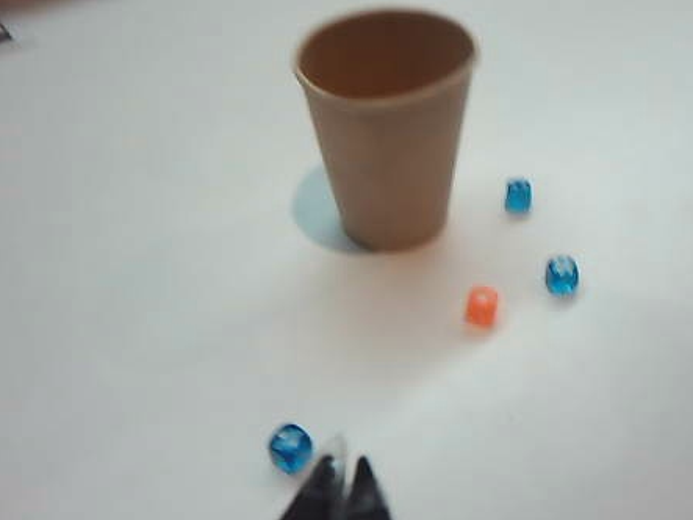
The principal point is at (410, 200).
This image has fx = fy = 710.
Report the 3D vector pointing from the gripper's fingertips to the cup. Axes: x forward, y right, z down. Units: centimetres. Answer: (23.2, -0.2, -9.6)
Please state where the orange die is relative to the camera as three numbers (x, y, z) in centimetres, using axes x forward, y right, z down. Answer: (29.0, 2.9, 4.1)
